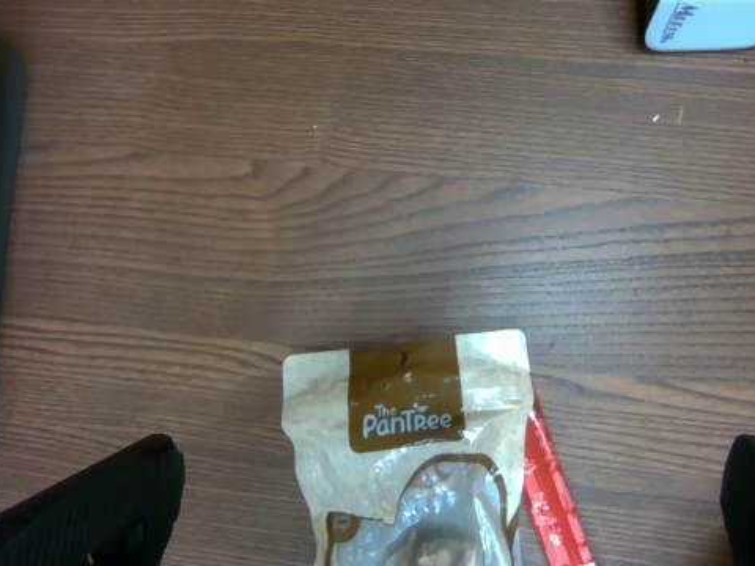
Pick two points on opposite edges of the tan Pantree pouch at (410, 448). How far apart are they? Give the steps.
True size: about 14.1 cm
Opposite edges: (294, 448), (522, 448)
Size in the image = 522 - 294 = 228 px
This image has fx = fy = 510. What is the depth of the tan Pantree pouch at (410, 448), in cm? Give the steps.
Depth = focal length * true size / size in the image = 510 * 14.1 / 228 = 31.5 cm
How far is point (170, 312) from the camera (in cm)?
34.3
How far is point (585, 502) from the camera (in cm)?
32.5
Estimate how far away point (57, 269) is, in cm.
34.8
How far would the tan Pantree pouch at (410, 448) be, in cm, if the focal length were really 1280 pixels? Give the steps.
Depth = focal length * true size / size in the image = 1280 * 14.1 / 228 = 79.2 cm
